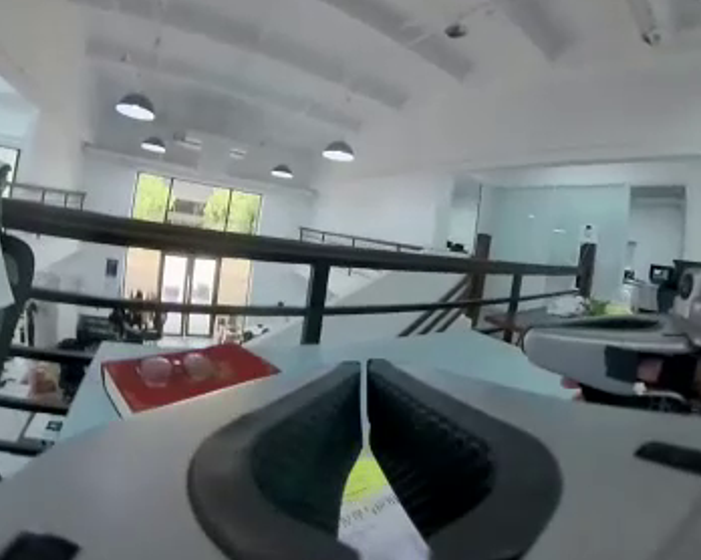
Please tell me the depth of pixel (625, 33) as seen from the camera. 1.89 m
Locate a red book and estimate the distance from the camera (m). (188, 373), 0.49 m
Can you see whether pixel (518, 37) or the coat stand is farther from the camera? The camera can't see the coat stand from here.
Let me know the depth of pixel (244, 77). 4.37 m
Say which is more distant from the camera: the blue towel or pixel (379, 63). The camera can't see the blue towel from here.
